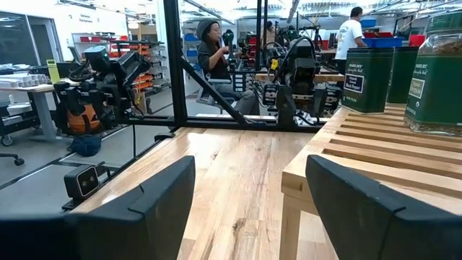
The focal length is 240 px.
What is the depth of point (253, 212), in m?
0.378
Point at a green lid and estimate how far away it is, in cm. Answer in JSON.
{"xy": [443, 22], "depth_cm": 20.5}
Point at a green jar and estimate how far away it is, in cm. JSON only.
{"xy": [369, 61], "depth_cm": 27.7}
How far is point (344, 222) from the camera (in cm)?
7.7
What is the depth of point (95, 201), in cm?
41.6
